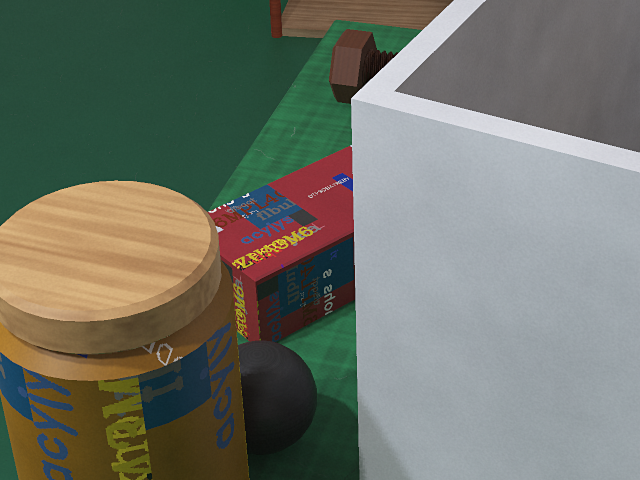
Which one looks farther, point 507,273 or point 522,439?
point 522,439

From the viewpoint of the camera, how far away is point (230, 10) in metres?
2.112

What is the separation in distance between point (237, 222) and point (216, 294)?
16.2 centimetres

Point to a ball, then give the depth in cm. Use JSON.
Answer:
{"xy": [275, 396], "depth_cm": 48.2}

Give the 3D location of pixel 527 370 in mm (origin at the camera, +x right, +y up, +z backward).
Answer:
(57, -36, -391)

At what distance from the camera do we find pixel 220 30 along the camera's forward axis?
2.061 metres

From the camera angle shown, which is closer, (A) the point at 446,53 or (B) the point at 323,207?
(A) the point at 446,53

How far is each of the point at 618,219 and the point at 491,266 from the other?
42 millimetres

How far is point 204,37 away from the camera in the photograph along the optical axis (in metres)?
2.046

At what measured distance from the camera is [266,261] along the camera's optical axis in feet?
1.771

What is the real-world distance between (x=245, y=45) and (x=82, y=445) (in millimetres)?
1662

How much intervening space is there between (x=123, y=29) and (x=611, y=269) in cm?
178.1

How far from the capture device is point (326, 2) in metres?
2.095

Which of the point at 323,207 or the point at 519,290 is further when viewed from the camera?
the point at 323,207

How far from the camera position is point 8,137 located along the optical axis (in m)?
1.840

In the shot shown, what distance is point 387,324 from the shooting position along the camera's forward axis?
0.408 metres

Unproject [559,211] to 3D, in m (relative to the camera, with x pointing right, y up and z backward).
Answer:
(0.060, 0.007, -0.356)

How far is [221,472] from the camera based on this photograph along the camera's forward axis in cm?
42.1
